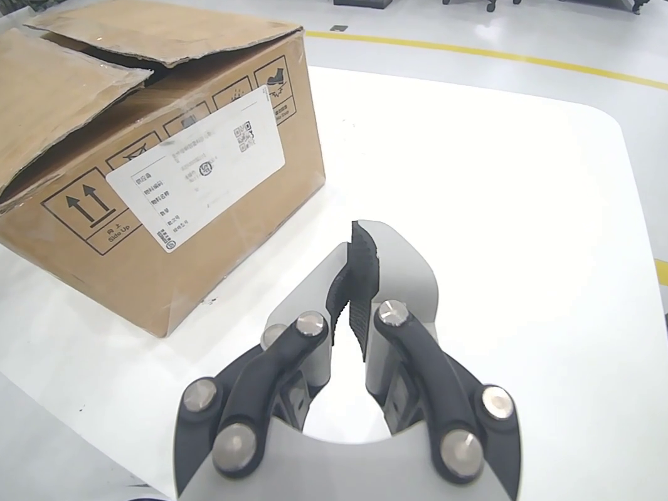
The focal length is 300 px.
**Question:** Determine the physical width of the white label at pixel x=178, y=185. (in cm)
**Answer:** 7.0

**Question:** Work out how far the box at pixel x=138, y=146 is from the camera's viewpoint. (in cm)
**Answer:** 18.0

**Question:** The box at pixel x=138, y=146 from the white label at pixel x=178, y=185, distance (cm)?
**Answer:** 3.7

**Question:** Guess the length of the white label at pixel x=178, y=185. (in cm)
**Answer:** 12.6

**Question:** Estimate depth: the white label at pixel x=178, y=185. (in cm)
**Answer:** 21.2

